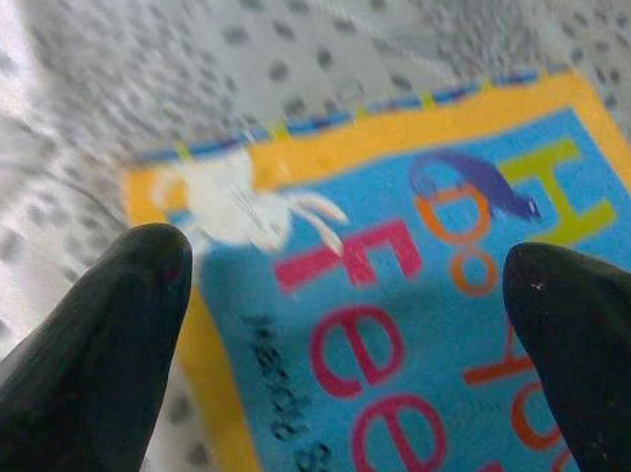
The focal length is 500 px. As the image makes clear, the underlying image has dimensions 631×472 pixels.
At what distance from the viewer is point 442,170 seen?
15.5cm

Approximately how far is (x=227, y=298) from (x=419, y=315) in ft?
0.171

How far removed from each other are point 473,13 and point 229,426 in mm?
180

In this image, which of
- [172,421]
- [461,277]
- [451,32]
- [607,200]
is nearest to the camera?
[172,421]

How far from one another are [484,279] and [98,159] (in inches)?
4.52

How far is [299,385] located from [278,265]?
3.1 cm

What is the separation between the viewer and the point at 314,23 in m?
0.174

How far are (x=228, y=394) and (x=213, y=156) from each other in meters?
0.067

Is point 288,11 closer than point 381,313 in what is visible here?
No

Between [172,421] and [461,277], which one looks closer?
[172,421]

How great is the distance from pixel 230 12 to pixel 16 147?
81 millimetres

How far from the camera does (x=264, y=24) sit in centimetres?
16.8

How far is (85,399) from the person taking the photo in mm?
61

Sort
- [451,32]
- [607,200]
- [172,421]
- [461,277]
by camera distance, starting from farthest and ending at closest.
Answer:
1. [451,32]
2. [607,200]
3. [461,277]
4. [172,421]

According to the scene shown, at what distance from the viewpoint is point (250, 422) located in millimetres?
116

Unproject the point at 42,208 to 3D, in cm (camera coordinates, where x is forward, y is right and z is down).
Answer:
(12.8, -7.1, -0.7)

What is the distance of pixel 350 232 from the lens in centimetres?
13.9

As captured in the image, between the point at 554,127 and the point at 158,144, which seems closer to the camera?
the point at 158,144

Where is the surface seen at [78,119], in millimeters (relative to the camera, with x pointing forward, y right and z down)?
(139, -67, -33)

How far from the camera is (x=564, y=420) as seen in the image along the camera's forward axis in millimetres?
82

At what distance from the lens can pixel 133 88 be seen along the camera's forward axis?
0.147 metres

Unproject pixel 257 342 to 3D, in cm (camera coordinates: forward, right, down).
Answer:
(12.2, -1.4, 2.6)

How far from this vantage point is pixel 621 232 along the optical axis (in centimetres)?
16.4
